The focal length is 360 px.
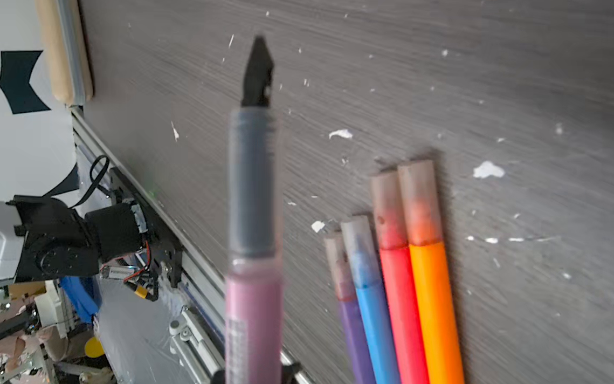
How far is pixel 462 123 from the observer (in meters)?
0.166

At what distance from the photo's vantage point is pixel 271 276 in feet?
0.229

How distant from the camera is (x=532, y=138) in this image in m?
0.150

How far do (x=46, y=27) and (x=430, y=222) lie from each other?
1.798 feet

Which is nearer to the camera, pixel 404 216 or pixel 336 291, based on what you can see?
pixel 404 216

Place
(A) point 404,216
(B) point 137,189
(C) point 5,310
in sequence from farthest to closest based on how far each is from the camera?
(C) point 5,310, (B) point 137,189, (A) point 404,216

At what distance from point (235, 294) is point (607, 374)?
0.155m

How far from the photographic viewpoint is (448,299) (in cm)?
18.3

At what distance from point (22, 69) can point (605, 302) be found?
0.723 metres

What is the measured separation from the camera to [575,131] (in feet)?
0.465

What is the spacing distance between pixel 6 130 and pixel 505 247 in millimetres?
715

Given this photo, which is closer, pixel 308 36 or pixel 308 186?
pixel 308 36

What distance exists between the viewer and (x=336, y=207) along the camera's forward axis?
8.89 inches

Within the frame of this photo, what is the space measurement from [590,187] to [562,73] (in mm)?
39

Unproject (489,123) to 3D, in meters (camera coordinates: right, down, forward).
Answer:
(0.072, -0.026, 0.159)

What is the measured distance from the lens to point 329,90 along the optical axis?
209 mm

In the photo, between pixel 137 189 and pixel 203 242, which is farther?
pixel 137 189

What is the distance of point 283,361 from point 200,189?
0.523ft

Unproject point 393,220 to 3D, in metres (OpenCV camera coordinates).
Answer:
(0.040, 0.013, 0.186)

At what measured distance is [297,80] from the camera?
0.731ft

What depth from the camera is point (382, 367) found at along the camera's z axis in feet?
0.695

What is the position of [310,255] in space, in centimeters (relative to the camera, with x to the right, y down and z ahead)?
(0.0, 4.1, 25.3)

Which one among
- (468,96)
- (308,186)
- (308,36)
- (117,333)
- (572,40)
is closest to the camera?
(572,40)
